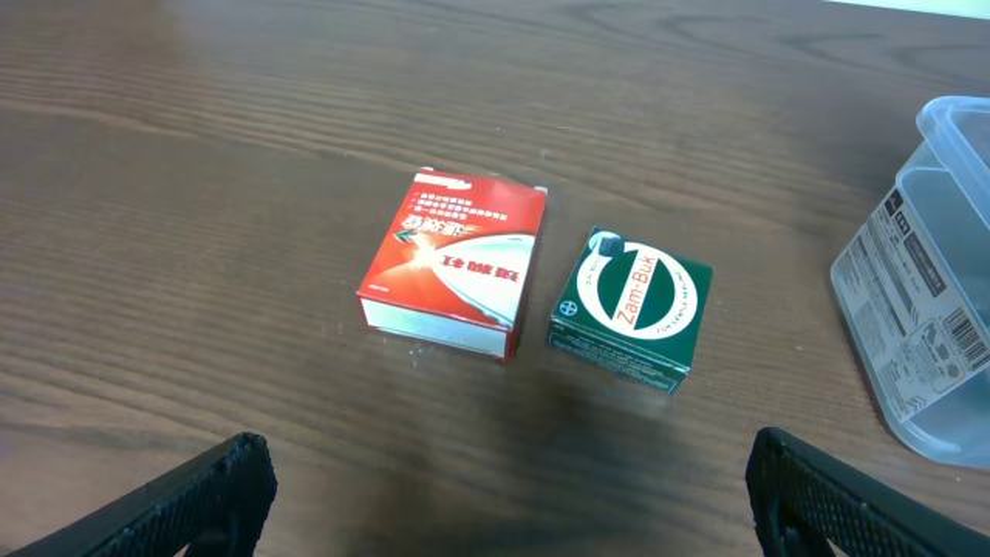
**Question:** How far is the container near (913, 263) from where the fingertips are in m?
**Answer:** That's about 0.209 m.

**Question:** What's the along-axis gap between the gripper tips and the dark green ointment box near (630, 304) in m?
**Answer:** About 0.128 m, forward only.

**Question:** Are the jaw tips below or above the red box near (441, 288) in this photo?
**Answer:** The jaw tips appear below the red box near (441, 288) in the photo.

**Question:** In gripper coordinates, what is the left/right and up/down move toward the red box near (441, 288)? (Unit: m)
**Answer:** The sideways and vertical offset from the gripper's axis to the red box near (441, 288) is 0.025 m to the left and 0.030 m down.

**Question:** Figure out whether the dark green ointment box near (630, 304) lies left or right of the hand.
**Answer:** Should be right.

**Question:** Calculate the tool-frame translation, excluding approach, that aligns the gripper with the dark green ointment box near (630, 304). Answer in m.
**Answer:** It's 0.060 m to the right and 0.037 m down in the gripper's frame.

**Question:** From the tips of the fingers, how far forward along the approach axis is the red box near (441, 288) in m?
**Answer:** About 0.129 m along the axis.

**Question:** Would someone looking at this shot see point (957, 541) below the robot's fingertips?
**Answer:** Yes.

